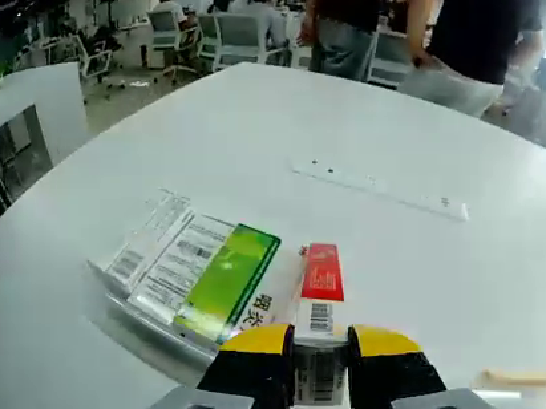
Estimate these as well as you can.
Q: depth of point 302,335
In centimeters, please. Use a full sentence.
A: Point 302,335 lies at roughly 10.2 cm from the camera.
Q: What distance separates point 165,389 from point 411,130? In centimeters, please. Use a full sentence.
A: Measured in 3D, the distance from point 165,389 to point 411,130 is 68.1 cm.
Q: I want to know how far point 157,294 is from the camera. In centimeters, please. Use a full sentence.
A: The distance from the camera to point 157,294 is 21.0 cm.
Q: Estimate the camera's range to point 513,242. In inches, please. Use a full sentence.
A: Point 513,242 sits 13.0 in from the camera.
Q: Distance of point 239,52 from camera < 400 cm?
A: yes
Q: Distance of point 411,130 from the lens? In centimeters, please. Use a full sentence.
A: Point 411,130 appears at a camera distance of 60.0 cm.
